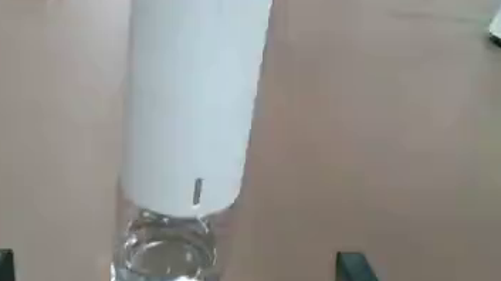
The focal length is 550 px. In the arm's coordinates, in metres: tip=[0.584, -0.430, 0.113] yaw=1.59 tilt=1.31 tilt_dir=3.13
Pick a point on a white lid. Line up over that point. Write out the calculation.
White lid: at (196, 87)
Spot straight below the gripper: below the image
Error right in the image ≈ 0.001 m
Error up in the image ≈ 0.090 m
Image right, in the arm's axes = (cos(yaw), sin(yaw)) = (cos(1.59), sin(1.59)) = (-0.019, 1.000)
Image up, in the arm's axes = (-sin(yaw), cos(yaw)) = (-1.000, -0.019)
Move = error right × image right + error up × image up = 0.001 × (-0.019, 1.000) + 0.090 × (-1.000, -0.019) = (-0.090, -0.001) m
Goal = tip + move = (0.584, -0.430) + (-0.090, -0.001) = (0.494, -0.431) m
Distance to move = √((-0.090)² + (-0.001)²) = 0.090 m
Lined up already (within 0.02 m)? 0.090 ≥ 0.02, so no
